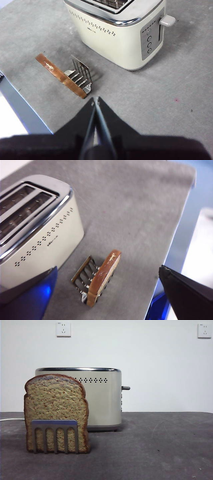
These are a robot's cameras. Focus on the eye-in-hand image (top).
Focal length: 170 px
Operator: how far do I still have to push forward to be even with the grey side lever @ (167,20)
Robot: 27.6 centimeters
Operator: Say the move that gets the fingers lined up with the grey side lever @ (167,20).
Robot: Right: 15.2 centimeters / up: 3.5 centimeters
